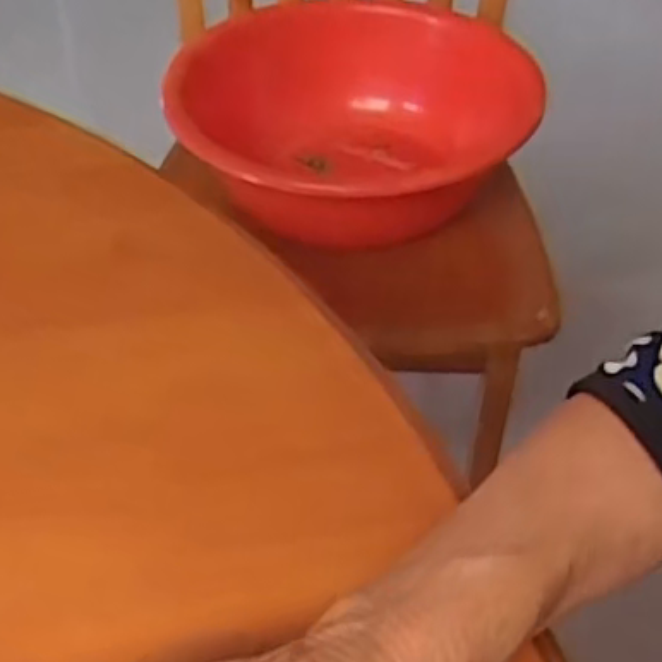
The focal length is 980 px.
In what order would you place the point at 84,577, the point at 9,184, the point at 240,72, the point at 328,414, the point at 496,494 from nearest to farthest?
the point at 496,494
the point at 84,577
the point at 328,414
the point at 9,184
the point at 240,72

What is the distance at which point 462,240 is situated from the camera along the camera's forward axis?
0.94 meters

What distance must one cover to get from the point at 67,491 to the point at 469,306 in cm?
60.8

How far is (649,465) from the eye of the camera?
31.5 cm

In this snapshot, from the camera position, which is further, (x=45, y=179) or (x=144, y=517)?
(x=45, y=179)

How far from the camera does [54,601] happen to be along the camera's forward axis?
0.33 m

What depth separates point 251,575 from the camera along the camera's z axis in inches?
13.23

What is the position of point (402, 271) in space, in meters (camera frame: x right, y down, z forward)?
(0.067, -0.055, 0.940)

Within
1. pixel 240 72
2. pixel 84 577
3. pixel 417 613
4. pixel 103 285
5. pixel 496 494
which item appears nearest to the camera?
pixel 417 613

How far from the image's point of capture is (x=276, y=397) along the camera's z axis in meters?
0.40

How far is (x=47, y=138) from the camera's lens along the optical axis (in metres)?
0.54

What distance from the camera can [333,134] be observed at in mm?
1089

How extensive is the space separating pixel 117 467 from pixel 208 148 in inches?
21.01

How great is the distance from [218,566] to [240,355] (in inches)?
4.16

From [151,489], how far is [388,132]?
0.80 m

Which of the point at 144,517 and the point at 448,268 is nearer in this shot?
the point at 144,517

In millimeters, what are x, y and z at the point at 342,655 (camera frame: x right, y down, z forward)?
(3, 87, 256)

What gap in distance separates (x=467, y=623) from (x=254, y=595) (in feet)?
0.30

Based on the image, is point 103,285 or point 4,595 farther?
point 103,285

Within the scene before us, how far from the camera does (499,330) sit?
91.2cm

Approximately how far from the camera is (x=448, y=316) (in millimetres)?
919

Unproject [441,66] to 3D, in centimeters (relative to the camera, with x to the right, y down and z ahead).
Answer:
(11.2, -27.1, 103.6)

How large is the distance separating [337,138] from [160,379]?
2.390 feet
